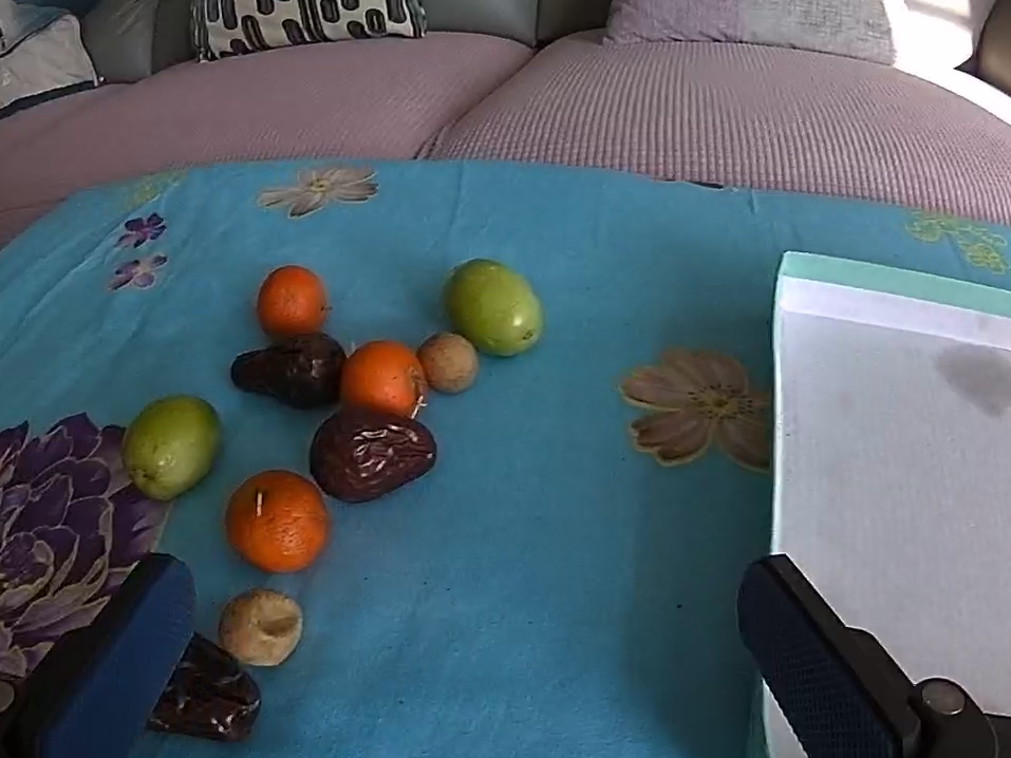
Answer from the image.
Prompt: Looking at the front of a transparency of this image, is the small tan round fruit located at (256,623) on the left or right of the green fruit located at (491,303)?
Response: left

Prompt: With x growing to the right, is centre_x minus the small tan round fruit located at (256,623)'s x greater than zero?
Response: yes

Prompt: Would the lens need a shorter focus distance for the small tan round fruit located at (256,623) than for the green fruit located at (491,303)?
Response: yes

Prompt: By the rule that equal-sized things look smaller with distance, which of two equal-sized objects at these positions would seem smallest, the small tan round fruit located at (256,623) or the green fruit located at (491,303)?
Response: the green fruit

